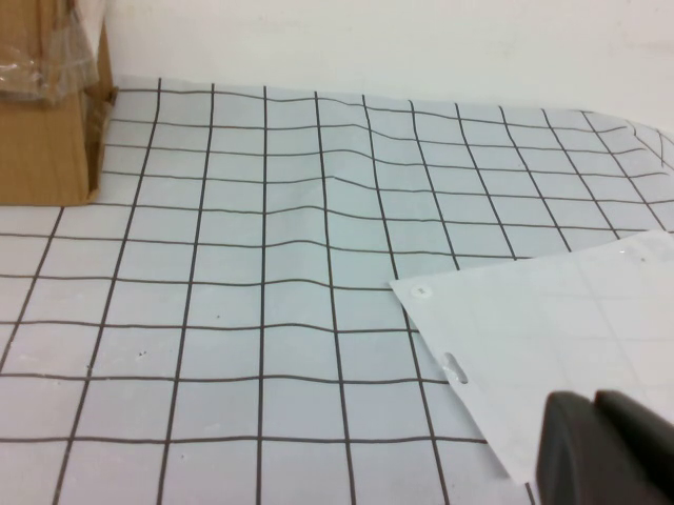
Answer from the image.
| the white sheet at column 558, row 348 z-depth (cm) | 44.0 |
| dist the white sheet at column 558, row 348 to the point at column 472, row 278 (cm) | 8.0 |
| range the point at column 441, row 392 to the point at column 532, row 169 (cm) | 29.5 |
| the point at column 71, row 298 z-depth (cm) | 41.1 |
